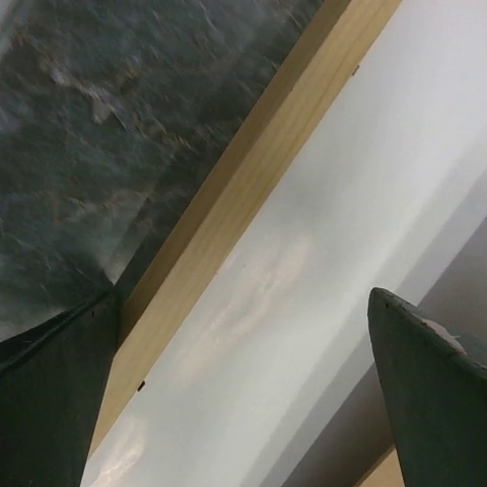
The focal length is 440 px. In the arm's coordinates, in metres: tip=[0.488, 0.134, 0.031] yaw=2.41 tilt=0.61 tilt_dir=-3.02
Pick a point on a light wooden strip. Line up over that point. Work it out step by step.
Light wooden strip: at (348, 22)
Going straight down, the gripper lands at: (222, 278)
Error right in the picture ≈ 0.041 m
Error up in the picture ≈ 0.085 m
Picture right, in the arm's axes = (cos(yaw), sin(yaw)) = (cos(2.41), sin(2.41)) = (-0.744, 0.668)
Picture up, in the arm's axes = (-sin(yaw), cos(yaw)) = (-0.668, -0.744)
Move = error right × picture right + error up × picture up = 0.041 × (-0.744, 0.668) + 0.085 × (-0.668, -0.744) = (-0.087, -0.036) m
Goal = tip + move = (0.488, 0.134) + (-0.087, -0.036) = (0.401, 0.098) m
Distance to move = √((-0.087)² + (-0.036)²) = 0.094 m
Lined up already (within 0.02 m)? 0.094 ≥ 0.02, so no
